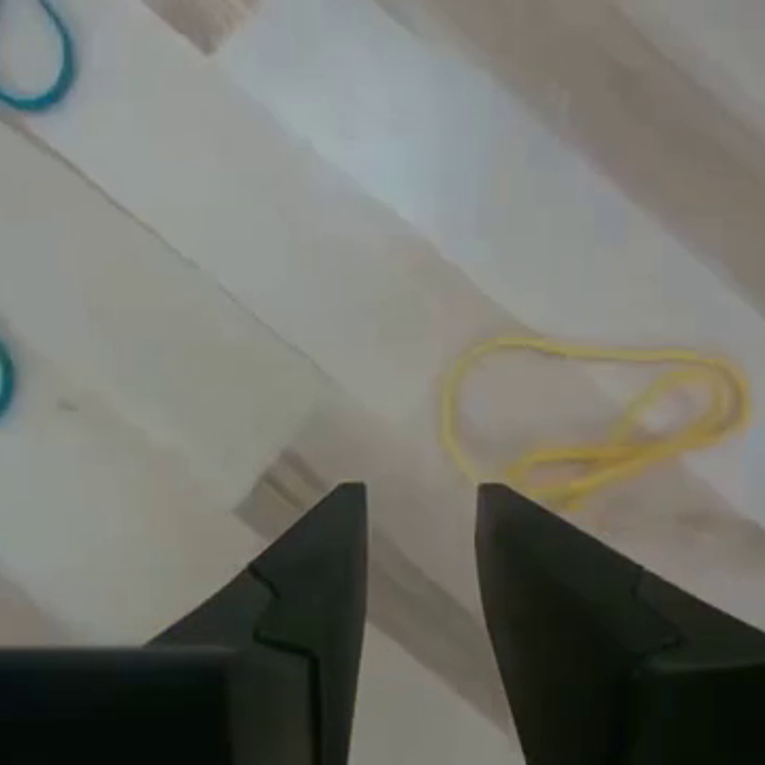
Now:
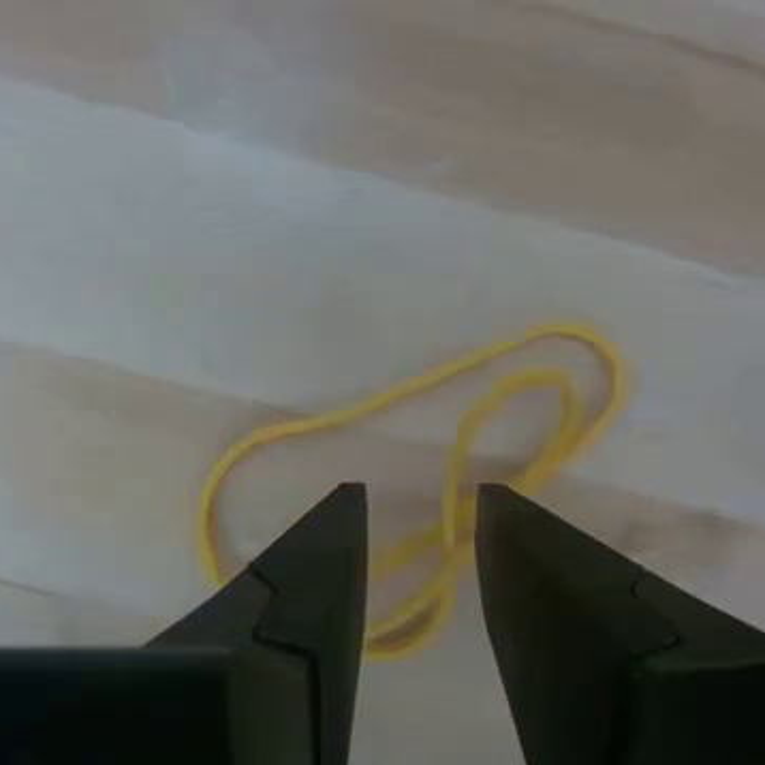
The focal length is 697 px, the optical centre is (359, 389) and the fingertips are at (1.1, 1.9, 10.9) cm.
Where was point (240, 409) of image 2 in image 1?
[506, 318]
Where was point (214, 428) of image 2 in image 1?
[479, 319]
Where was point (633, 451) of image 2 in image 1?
[732, 463]
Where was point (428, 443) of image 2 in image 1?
[611, 398]
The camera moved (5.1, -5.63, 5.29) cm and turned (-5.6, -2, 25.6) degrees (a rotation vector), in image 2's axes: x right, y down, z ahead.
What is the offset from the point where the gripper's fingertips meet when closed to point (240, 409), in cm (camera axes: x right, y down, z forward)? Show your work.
Same point in image 1: (506, 318)
Lens distortion: small
Without the rotation = (506, 318) rotated by (5.6, 2, -25.6) degrees = (472, 186)
Parallax in x = 472 − 240 = 232 px
Pixels from centre = 472 − 359 = 113 px
Depth = (focal length × move right − pixels from centre × move ahead) ÷ parallax = (697 × 5.1 − 113 × 5.29) ÷ 232 = (3554.7 − 597.77) ÷ 232 = 2956.93 ÷ 232 = 12.7 cm
Right of the camera = (x − centre x) × depth ÷ focal length = (240 − 359) × 12.7 ÷ 697 = -2.2 cm
Down from the camera = (y − centre y) × depth ÷ focal length = (409 − 389) × 12.7 ÷ 697 = 0.4 cm
From the fingertips = (right, down, depth) − fingertips = (-2.2, 0.4, 12.7) − (1.1, 1.9, 10.9) = (-3.3, -1.5, 1.8) cm
Between the fingers? no
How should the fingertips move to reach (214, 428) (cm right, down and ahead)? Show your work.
Same point in image 1: (479, 319)
Lens distortion: small
Without the rotation = (479, 319) rotated by (5.6, 2, -25.6) degrees = (447, 199)
Parallax in x = 447 − 214 = 233 px
Pixels from centre = 447 − 359 = 88 px
Depth = (focal length × move right − pixels from centre × move ahead) ÷ parallax = (697 × 5.1 − 88 × 5.29) ÷ 233 = (3554.7 − 465.52) ÷ 233 = 3089.18 ÷ 233 = 13.3 cm
Right of the camera = (x − centre x) × depth ÷ focal length = (214 − 359) × 13.3 ÷ 697 = -2.8 cm
Down from the camera = (y − centre y) × depth ÷ focal length = (428 − 389) × 13.3 ÷ 697 = 0.7 cm
From the fingertips = (right, down, depth) − fingertips = (-2.8, 0.7, 13.3) − (1.1, 1.9, 10.9) = (-3.9, -1.2, 2.4) cm
Between the fingers? no
